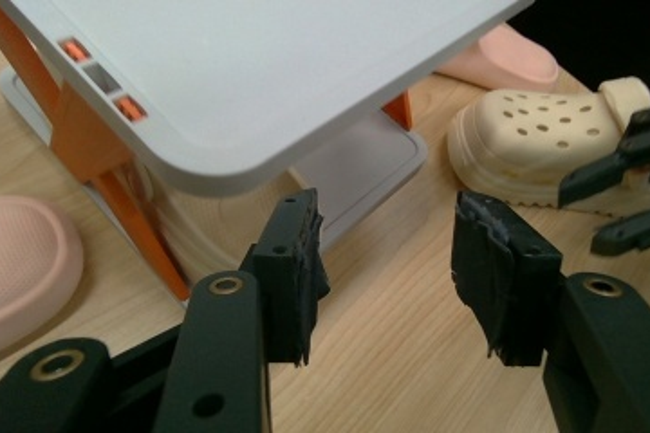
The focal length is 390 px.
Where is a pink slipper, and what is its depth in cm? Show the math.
Location: (22, 246)
Opposite edges: (24, 197), (24, 334)
Size in the image = 334 − 197 = 137 px
True size ≈ 7.9 cm
Distance from the camera = focal length × true size ÷ size in the image = 390 × 7.9 ÷ 137 = 22.5 cm
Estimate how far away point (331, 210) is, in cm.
30.1
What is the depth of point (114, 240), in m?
0.26
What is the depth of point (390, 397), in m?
0.25
